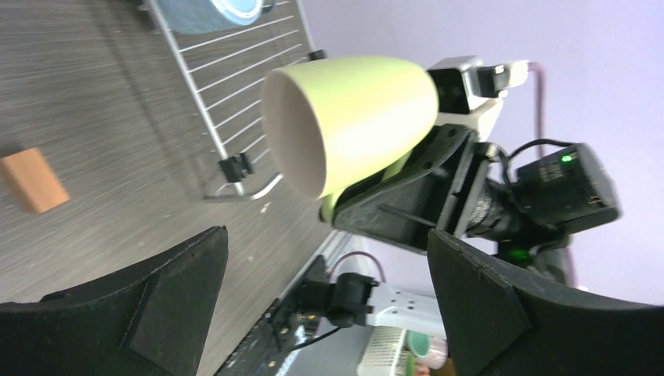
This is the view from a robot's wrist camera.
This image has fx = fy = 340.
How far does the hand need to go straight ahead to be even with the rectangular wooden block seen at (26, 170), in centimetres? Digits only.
10.2

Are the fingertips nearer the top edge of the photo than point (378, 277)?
yes

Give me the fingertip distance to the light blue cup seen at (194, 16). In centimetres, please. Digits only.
30.4

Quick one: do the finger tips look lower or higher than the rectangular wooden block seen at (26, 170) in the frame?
lower

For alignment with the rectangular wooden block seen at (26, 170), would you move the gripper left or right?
left

